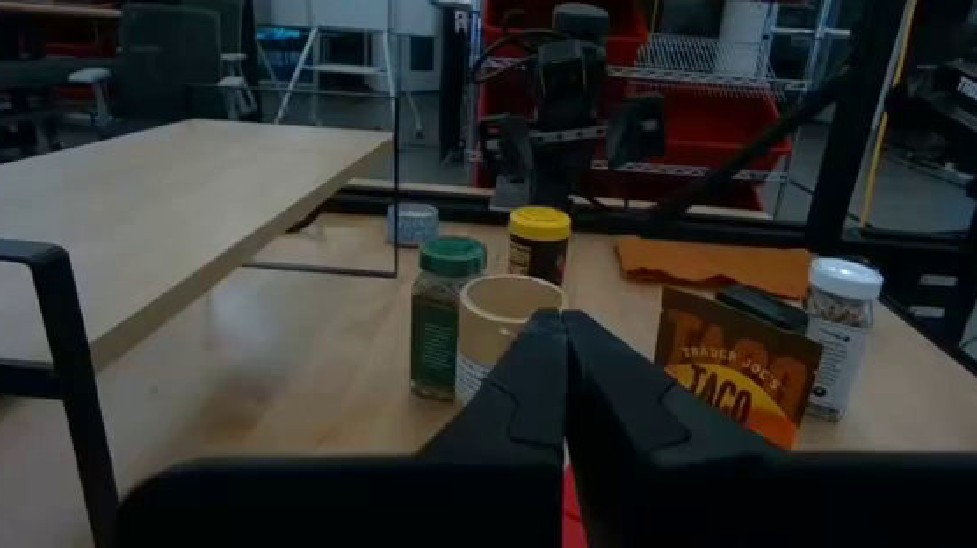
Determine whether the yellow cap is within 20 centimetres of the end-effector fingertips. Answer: No
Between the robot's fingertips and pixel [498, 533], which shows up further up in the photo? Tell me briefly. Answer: The robot's fingertips are further up in the photo.
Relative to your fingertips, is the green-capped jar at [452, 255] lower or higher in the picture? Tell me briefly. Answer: In the picture, the green-capped jar at [452, 255] appears higher than the fingertips.
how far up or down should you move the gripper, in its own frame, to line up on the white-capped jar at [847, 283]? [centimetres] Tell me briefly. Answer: Go 10.2 centimetres down.
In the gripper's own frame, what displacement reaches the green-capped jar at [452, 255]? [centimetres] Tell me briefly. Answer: Shift 5.1 centimetres left, 8.2 centimetres down and 24.9 centimetres forward.
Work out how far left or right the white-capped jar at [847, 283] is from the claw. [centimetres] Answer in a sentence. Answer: In the left-right direction, the white-capped jar at [847, 283] is displaced from the claw by 21.3 centimetres right.
